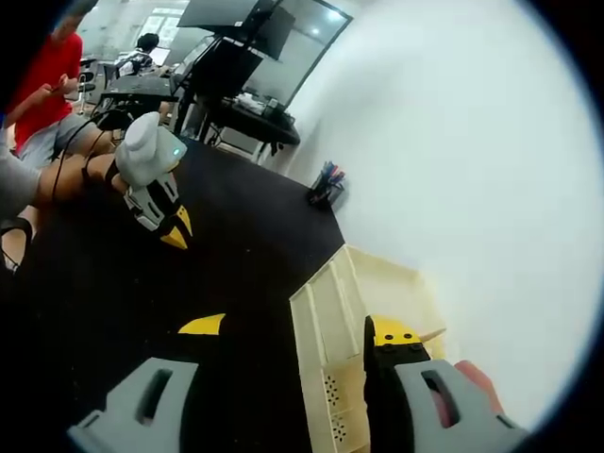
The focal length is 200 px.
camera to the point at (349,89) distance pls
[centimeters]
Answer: 85.9
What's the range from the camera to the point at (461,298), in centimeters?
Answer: 24.1
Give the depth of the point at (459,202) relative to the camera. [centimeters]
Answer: 29.4
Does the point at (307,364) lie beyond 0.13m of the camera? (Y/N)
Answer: Y
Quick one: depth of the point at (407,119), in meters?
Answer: 0.467
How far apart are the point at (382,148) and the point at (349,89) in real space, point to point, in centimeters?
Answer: 59.0
